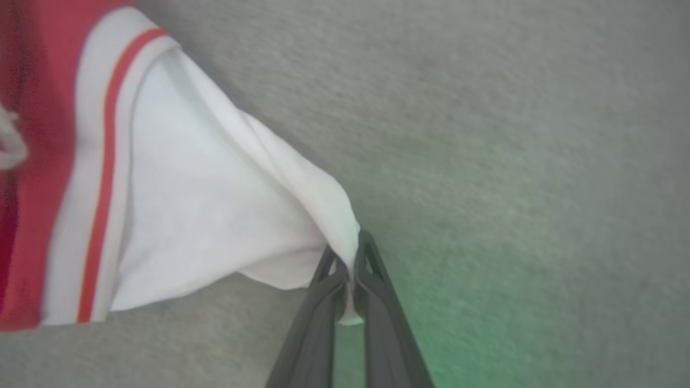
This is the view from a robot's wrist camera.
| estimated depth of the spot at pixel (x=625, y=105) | 11.2 centimetres |
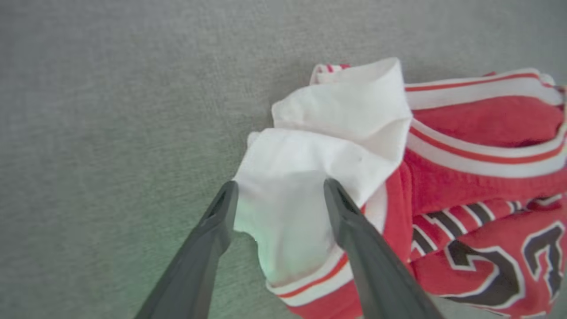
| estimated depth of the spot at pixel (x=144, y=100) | 13.9 centimetres |
